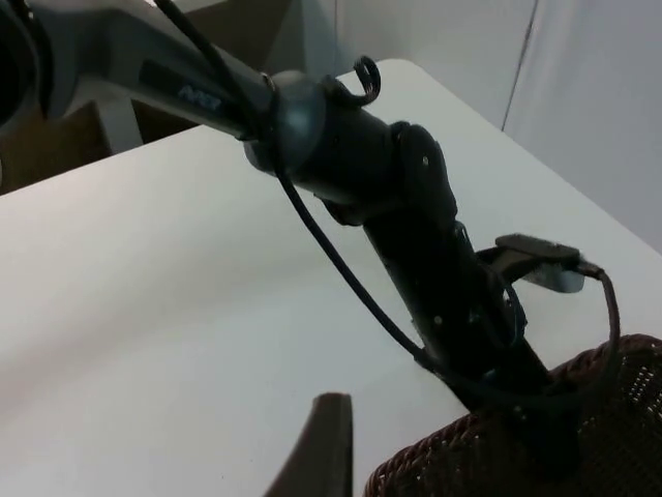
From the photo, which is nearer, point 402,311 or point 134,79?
point 134,79

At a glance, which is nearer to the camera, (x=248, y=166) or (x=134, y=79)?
(x=134, y=79)

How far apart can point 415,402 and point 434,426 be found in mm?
27

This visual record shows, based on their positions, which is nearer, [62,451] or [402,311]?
[62,451]

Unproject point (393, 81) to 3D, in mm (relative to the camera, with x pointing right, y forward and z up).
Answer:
(89, 882, 258)

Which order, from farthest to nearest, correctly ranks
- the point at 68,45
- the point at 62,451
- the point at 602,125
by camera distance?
the point at 602,125 → the point at 62,451 → the point at 68,45

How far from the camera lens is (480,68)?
2.623ft

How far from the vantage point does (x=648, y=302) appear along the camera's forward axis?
64.1 centimetres

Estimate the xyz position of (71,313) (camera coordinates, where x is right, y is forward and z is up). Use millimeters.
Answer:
(-252, 620, -46)

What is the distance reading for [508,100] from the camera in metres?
0.781

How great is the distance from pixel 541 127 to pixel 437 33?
201mm

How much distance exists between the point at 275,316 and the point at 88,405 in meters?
0.185

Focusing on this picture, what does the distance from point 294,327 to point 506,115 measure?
0.400 metres

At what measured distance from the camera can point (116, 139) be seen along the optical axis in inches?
47.99

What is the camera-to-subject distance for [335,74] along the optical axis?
111.0 cm

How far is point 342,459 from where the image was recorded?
9.0cm

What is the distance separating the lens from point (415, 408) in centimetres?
56.0

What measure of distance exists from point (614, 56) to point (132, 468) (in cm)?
59.0

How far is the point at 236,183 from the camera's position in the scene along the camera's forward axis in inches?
29.26

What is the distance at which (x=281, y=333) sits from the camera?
0.609 m

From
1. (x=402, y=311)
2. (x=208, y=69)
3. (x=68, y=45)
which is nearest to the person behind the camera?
(x=68, y=45)

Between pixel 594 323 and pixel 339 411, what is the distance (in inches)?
22.77

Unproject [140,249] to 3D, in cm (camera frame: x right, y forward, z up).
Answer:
(-20.2, 67.5, 1.9)
